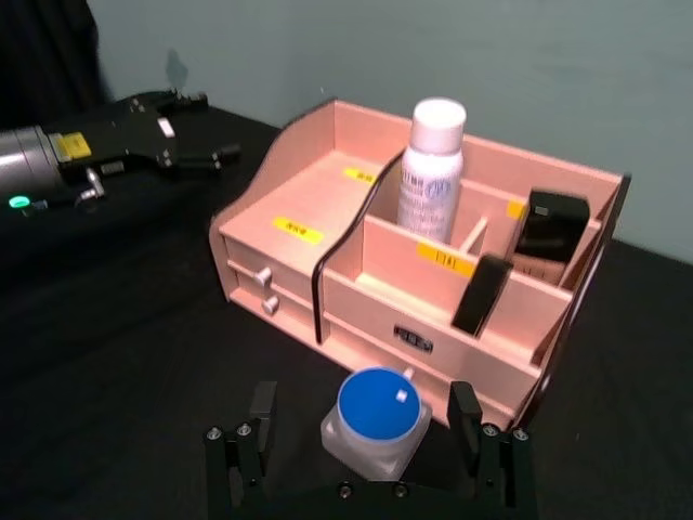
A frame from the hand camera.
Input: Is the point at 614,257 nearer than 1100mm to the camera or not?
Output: Yes.
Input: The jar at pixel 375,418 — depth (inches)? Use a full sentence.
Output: Looking through the camera, the jar at pixel 375,418 is about 10.4in away.
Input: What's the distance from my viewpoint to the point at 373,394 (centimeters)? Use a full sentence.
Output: Along the camera's viewing axis, the point at 373,394 is 27.6cm out.
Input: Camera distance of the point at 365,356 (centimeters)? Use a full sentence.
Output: Seen from the camera, the point at 365,356 lies at a depth of 35.3cm.
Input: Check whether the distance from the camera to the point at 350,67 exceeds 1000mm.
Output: No.
